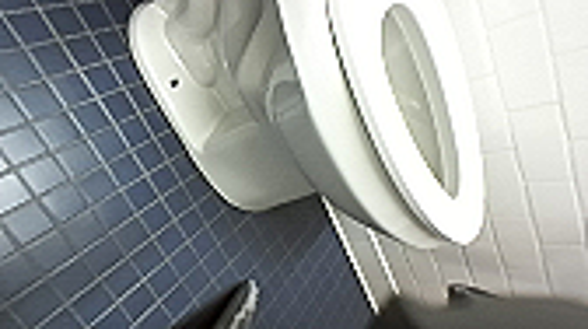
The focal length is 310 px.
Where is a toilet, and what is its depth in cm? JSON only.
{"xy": [309, 89], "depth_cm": 33.0}
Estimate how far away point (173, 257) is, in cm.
60.0
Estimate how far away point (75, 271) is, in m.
0.490
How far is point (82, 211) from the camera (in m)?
0.507
